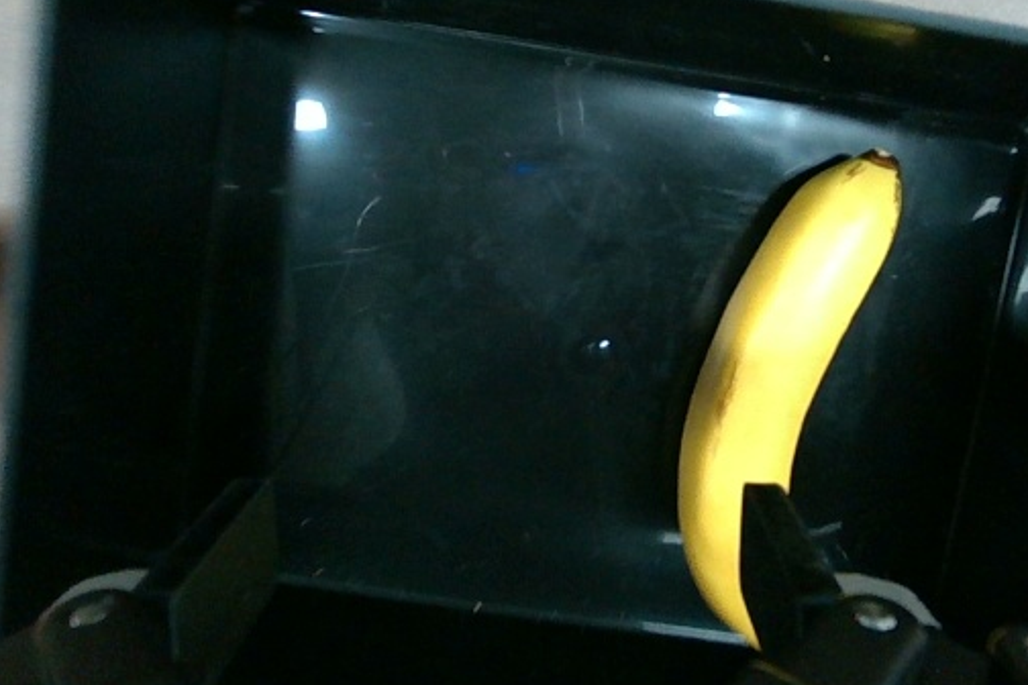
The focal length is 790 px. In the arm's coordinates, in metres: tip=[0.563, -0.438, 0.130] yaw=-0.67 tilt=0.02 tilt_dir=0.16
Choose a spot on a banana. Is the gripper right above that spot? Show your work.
Banana: pixel (806, 280)
Going straight down, the gripper lands at: (525, 366)
Gap right in the image ~ 0.093 m
Gap up in the image ~ 0.037 m
Image right, in the arm's axes = (cos(yaw), sin(yaw)) = (cos(-0.67), sin(-0.67)) = (0.784, -0.621)
Image up, in the arm's axes = (-sin(yaw), cos(yaw)) = (0.621, 0.784)
Move = gap right * image right + gap up * image up = 0.093 * (0.784, -0.621) + 0.037 * (0.621, 0.784) = (0.096, -0.029) m
New position = tip + move = (0.563, -0.438) + (0.096, -0.029) = (0.659, -0.467) m
Distance to move = sqrt(0.096**2 + (-0.029)**2) = 0.100 m
Lined up (within 0.02 m)? 0.100 >= 0.02, so no
